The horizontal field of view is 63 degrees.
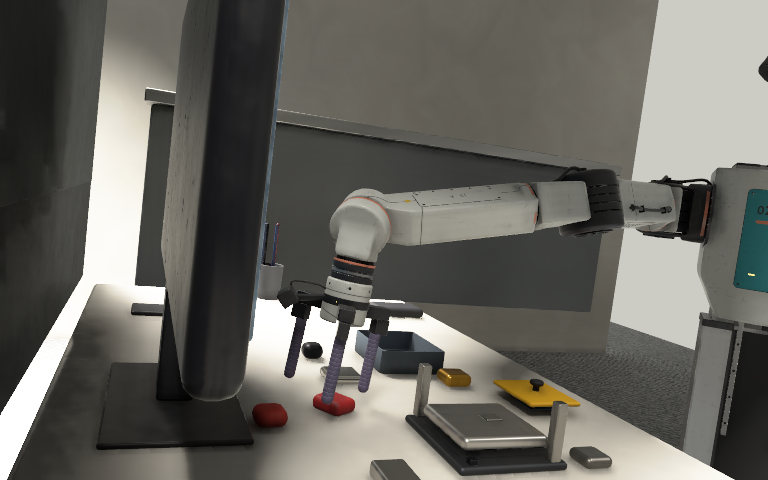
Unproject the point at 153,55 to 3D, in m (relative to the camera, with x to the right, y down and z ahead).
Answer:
(-1.348, -1.079, 3.635)

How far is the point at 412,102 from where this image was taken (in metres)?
4.236

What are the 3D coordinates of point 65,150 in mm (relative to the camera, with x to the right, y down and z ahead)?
(-617, -173, 1204)

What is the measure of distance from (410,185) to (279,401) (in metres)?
1.308

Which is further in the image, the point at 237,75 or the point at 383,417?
the point at 383,417

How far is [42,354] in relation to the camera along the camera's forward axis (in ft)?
10.869

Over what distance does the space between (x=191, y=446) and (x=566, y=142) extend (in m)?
4.394

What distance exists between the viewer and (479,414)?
2.849 ft

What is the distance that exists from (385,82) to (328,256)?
2366 millimetres

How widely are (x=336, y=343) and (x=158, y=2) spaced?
3.395 metres

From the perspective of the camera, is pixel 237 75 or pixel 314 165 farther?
pixel 314 165

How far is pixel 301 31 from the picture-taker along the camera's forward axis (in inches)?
154.34

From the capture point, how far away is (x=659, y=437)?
10.509ft

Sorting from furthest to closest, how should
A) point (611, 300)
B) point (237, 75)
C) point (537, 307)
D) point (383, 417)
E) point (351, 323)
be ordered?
point (611, 300) > point (537, 307) > point (383, 417) > point (351, 323) > point (237, 75)

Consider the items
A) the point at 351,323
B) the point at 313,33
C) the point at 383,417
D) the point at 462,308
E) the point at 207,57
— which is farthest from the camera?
the point at 462,308

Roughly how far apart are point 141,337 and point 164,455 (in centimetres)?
52.4

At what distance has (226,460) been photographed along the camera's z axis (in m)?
0.723

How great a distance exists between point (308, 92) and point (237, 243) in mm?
3655

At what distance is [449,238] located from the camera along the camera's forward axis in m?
0.927

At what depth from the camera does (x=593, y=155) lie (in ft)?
15.784

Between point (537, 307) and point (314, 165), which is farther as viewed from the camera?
point (537, 307)

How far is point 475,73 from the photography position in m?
4.378

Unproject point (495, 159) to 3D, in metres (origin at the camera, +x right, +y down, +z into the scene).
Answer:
(0.404, -0.292, 2.252)
